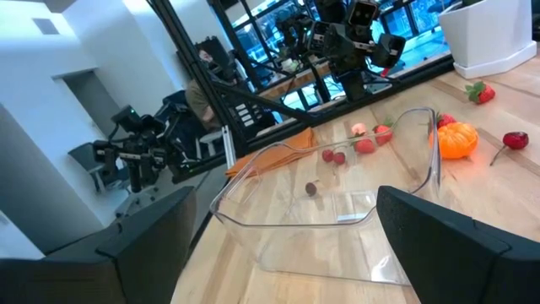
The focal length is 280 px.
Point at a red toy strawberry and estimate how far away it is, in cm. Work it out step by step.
Location: (481, 92)
Opposite edges: (477, 82), (483, 102)
Span in the image = √((483 - 477)² + (102 - 82)²) = 21 px
Real span ≈ 3.5 cm
Distance from the camera = focal length · real span / span in the image = 280 · 3.5 / 21 = 46.7 cm
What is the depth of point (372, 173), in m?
0.43
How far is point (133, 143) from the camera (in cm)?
68.6
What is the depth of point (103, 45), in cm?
365.0
